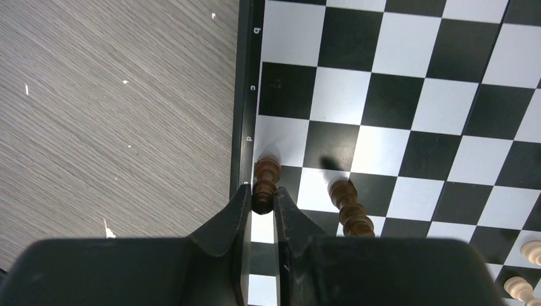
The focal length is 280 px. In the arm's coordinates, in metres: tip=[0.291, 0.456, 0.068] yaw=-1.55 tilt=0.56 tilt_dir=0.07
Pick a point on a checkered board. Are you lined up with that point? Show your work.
Checkered board: at (399, 106)
Where the gripper would land: (261, 186)
Offset right in the picture ≈ 0.082 m
Offset up in the picture ≈ 0.041 m
Picture right, in the arm's axes = (cos(yaw), sin(yaw)) = (cos(-1.55), sin(-1.55)) = (0.021, -1.000)
Picture up, in the arm's axes = (-sin(yaw), cos(yaw)) = (1.000, 0.021)
Move = offset right * picture right + offset up * picture up = 0.082 * (0.021, -1.000) + 0.041 * (1.000, 0.021) = (0.043, -0.081) m
Target = tip + move = (0.291, 0.456) + (0.043, -0.081) = (0.334, 0.375) m
Distance to move = sqrt(0.043^2 + (-0.081)^2) = 0.092 m
Lined up (within 0.02 m)? 0.092 >= 0.02, so no
